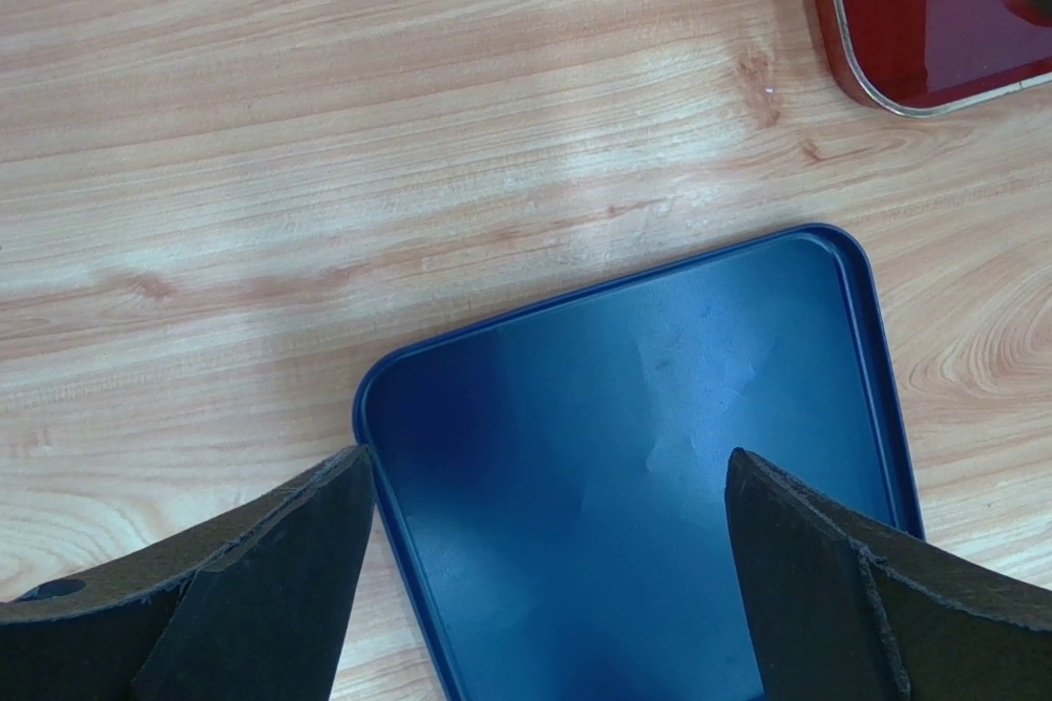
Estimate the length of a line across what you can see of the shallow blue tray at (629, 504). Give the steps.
Physical size ≈ 19.3 cm
Edge pixels: (409, 595), (908, 449)
Size in the image = √((908 − 409)² + (595 − 449)²) = 520 px
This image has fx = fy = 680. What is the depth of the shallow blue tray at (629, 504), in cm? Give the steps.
Depth = focal length × physical size ÷ size in the image = 680 × 19.3 ÷ 520 = 25.2 cm
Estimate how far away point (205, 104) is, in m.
0.20
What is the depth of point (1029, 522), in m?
0.28
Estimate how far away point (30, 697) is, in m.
0.05
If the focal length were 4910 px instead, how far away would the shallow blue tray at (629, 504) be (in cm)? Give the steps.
Depth = focal length × physical size ÷ size in the image = 4910 × 19.3 ÷ 520 = 182.2 cm
